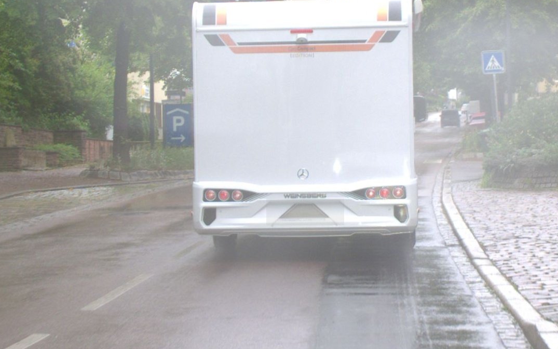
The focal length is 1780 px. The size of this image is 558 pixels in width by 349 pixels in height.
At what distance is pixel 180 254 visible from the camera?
17923 mm

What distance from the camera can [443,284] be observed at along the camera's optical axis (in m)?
17.2

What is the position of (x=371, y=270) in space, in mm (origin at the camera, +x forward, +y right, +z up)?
(17156, 896, -924)

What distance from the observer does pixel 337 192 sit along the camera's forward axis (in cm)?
1729

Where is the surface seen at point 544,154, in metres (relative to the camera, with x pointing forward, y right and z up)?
(31.58, 4.71, 0.35)

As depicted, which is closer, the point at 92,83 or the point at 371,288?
the point at 371,288

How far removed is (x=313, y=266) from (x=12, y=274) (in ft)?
9.15

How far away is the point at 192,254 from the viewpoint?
17.9 metres

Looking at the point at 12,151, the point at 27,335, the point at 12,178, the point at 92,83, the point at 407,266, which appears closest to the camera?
the point at 27,335

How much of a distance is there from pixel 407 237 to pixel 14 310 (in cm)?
508

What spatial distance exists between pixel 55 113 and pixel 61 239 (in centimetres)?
3296

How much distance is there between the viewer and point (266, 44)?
1728cm

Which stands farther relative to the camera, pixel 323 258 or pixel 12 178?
pixel 12 178

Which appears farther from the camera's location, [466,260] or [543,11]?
[543,11]

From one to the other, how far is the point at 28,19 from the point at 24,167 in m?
4.21

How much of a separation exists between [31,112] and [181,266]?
3456cm

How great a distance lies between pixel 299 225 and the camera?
17.2m

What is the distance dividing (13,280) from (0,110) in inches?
1256

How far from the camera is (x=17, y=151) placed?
1841 inches

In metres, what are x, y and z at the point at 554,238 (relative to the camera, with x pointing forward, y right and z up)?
(19.07, 2.96, -0.68)

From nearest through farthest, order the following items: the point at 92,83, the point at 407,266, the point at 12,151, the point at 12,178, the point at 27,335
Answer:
the point at 27,335 → the point at 407,266 → the point at 12,178 → the point at 12,151 → the point at 92,83

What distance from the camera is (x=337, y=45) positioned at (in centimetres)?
1724

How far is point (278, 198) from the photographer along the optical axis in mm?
17257
